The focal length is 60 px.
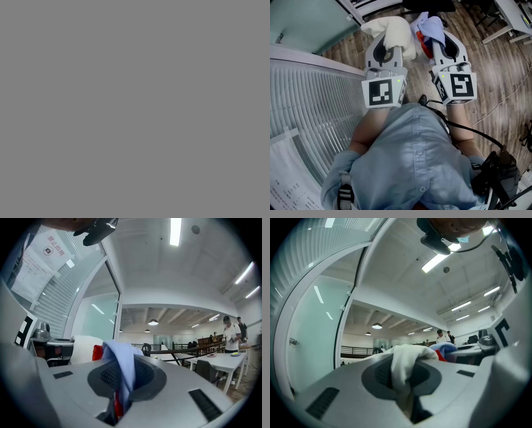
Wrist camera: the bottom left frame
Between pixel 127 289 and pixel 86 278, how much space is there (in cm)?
152.5

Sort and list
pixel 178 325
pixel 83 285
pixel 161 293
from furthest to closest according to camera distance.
1. pixel 178 325
2. pixel 161 293
3. pixel 83 285

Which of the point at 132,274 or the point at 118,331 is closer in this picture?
the point at 118,331

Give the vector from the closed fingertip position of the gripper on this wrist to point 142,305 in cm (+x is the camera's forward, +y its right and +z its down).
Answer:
(151.5, 32.9, -53.2)

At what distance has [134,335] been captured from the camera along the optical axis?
669.2 centimetres

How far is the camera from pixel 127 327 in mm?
6964

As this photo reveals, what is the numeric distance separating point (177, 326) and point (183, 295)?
6.18 metres

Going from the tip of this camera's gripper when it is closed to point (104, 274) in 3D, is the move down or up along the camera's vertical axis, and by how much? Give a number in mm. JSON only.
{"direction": "up", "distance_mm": 852}

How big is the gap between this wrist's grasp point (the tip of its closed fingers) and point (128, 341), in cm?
680.0

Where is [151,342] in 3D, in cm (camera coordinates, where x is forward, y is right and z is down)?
(629.5, 220.2, 210.8)

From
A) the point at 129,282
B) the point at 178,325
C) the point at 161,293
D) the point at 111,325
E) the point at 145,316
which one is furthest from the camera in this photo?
the point at 178,325

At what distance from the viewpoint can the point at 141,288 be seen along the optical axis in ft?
5.76

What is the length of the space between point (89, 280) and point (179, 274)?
121.67 inches

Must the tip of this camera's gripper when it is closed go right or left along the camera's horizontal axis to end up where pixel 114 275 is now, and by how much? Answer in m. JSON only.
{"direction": "left", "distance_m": 0.308}

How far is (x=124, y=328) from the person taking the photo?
698.7 cm

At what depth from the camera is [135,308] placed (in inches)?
168.48

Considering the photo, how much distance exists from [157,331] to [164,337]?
1025 millimetres

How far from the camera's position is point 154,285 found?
1740 millimetres

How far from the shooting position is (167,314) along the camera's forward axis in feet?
16.25

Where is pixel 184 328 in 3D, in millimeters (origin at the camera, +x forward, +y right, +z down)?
(5971, 6368, 674)

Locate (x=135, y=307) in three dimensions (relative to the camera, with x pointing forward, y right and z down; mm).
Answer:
(1739, 142, -449)

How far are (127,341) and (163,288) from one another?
6030 millimetres

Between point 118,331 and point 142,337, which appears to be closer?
point 118,331

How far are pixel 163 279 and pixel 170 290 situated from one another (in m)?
0.54

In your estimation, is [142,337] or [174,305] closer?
[174,305]

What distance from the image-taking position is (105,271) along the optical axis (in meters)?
0.82

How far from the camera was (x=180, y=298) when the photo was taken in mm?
1455
